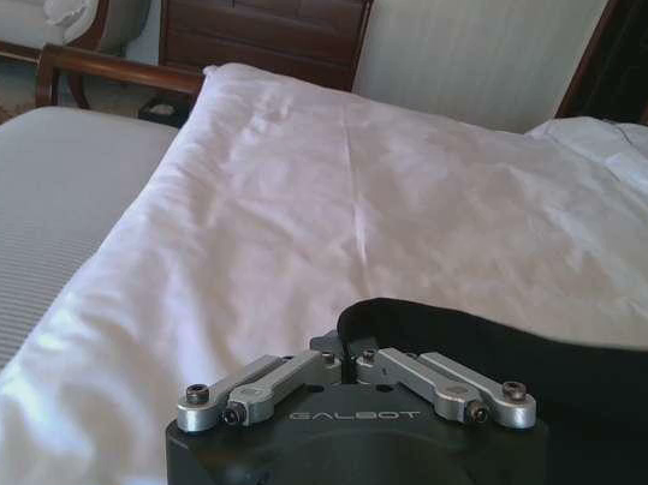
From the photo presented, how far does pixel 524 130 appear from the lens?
3466 millimetres

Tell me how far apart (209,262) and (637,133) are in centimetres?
151.4

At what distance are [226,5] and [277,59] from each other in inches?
15.39

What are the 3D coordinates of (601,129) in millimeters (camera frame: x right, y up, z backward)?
(839, 344, -1435)

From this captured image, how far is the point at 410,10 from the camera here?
3044 millimetres

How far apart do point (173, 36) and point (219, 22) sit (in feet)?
0.904

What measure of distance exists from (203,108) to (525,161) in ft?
2.541

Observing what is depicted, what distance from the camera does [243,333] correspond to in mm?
432

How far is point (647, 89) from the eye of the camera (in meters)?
2.992

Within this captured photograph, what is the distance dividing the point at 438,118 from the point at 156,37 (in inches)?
91.16

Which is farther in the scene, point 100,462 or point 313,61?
point 313,61

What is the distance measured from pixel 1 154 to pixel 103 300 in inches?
30.52

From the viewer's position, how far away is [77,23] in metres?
2.376

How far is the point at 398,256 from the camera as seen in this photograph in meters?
0.609

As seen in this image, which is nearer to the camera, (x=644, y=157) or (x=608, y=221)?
(x=608, y=221)

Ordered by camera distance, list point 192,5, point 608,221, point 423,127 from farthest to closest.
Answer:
point 192,5 > point 423,127 > point 608,221

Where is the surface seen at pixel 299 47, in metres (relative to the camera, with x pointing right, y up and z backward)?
(-0.139, 1.118, -2.684)

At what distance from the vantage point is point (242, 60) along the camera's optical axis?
2.713 m

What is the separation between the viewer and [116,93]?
2.860 metres

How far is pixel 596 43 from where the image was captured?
3.062 metres

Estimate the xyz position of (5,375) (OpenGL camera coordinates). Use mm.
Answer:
(-260, -109, -380)

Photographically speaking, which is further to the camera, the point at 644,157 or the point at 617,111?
the point at 617,111

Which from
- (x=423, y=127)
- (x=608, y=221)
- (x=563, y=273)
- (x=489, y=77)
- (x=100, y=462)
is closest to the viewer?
(x=100, y=462)
